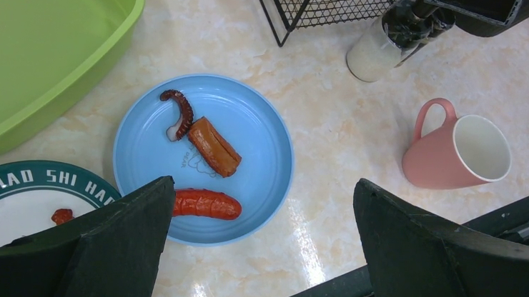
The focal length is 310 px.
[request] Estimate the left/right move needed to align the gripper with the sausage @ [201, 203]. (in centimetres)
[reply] 6.2 cm left
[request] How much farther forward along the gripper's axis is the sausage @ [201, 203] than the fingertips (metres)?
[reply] 0.082 m
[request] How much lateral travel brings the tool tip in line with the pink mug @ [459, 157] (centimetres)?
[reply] 21.8 cm right
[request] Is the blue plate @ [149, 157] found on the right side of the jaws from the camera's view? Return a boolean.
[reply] false
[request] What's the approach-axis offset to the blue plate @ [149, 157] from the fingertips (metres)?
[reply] 0.132 m
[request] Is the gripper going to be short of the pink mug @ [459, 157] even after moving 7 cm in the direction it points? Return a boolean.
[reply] true
